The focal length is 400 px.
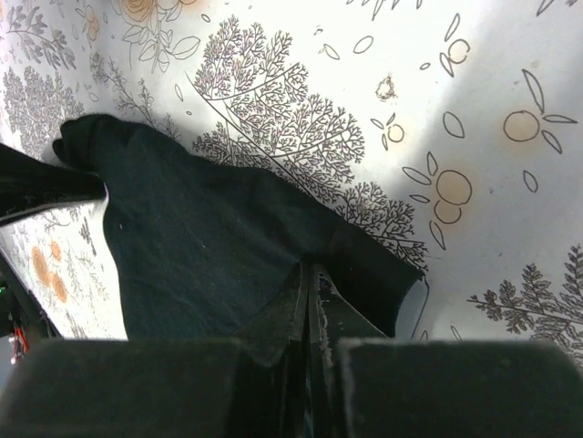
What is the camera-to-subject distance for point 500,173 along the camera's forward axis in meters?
0.105

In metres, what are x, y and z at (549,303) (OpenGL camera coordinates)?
(0.071, -0.023, -0.104)

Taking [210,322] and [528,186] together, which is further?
[210,322]

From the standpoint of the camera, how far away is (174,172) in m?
0.195

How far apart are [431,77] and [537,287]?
6.6 centimetres

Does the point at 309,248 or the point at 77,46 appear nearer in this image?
the point at 309,248

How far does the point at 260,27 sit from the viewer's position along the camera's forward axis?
0.487ft

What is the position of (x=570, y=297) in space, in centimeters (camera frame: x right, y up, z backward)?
(7.4, -2.1, -10.0)

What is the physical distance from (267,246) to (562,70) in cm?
11.9

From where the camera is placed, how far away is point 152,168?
0.204 metres

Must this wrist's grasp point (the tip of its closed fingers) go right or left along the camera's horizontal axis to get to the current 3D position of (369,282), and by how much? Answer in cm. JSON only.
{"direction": "right", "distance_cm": 2.0}

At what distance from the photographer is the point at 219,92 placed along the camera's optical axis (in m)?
0.170

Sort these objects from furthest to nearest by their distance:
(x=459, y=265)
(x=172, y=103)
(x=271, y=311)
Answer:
1. (x=172, y=103)
2. (x=459, y=265)
3. (x=271, y=311)

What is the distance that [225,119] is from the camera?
172mm

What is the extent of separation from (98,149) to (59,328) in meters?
0.249

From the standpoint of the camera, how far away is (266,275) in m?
0.175

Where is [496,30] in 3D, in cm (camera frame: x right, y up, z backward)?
(5.3, 4.8, -9.8)

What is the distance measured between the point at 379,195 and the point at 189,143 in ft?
0.341

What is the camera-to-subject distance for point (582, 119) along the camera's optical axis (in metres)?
0.090

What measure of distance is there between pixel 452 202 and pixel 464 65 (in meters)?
0.038

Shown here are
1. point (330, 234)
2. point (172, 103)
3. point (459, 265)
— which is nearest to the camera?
point (459, 265)

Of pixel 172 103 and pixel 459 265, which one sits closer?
pixel 459 265

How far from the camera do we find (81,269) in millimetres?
319

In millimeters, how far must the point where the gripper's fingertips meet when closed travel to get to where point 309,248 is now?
10

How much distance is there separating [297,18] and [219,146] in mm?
65

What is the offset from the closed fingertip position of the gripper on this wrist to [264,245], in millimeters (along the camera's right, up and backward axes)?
(-18, 8, -21)

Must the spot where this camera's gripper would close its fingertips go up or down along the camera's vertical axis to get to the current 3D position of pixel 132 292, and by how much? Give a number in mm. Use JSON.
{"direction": "down", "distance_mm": 26}
